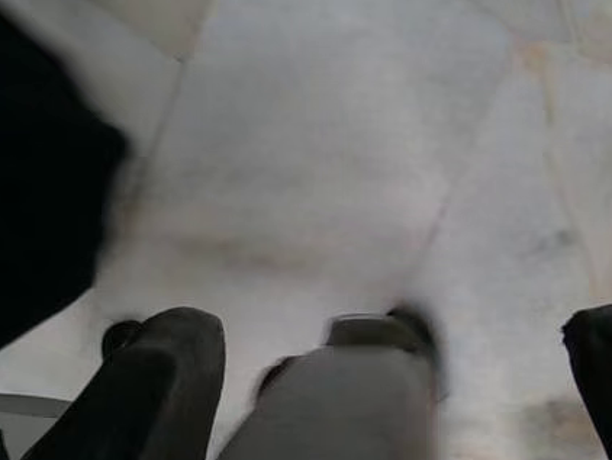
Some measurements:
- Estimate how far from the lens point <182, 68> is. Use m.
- It's 0.614 m away.
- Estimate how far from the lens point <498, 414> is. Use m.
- It's 0.582 m away.
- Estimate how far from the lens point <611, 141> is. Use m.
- It's 0.546 m away.
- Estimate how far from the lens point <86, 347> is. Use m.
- It's 0.660 m away.
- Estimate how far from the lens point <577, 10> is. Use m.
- It's 0.542 m away.
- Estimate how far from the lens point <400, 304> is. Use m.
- It's 0.591 m away.
